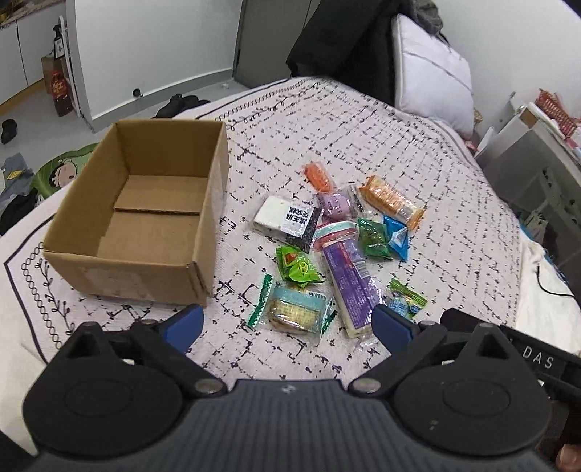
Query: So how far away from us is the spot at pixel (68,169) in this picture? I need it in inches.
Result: 32.4 inches
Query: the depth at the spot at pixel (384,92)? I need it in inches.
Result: 21.1 inches
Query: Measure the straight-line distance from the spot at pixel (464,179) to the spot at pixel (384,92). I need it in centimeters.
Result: 27.3 centimeters
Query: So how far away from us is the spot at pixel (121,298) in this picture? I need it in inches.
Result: 9.7 inches
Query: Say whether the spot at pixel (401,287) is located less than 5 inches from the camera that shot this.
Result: no
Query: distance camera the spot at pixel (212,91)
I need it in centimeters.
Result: 130.6 centimeters
